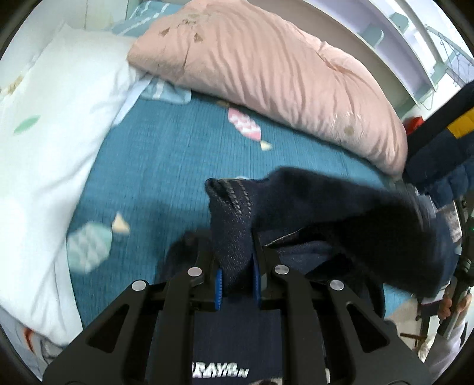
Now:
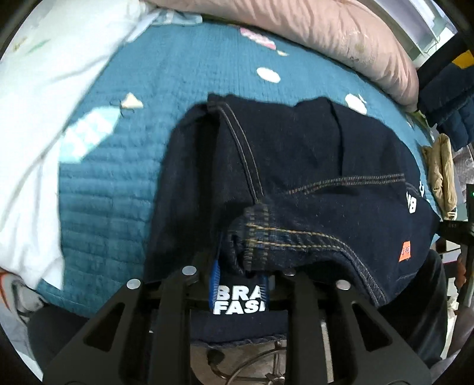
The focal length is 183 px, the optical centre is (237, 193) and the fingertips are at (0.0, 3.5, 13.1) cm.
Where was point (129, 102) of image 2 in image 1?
[118, 225]
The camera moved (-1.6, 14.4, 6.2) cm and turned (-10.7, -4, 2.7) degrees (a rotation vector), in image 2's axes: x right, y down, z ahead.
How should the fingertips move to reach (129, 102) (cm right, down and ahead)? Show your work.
Match in image 1: (118, 225)
Lens distortion: too large to triangulate
Depth ≈ 20.9 cm
Right of the camera ≈ -15.9 cm
Down from the camera ≈ -13.4 cm
Offset = (right, down, depth) - fingertips = (-15.9, -13.4, 20.9) - (0.0, 3.5, 13.1) = (-15.9, -16.9, 7.8) cm
Between the fingers? no
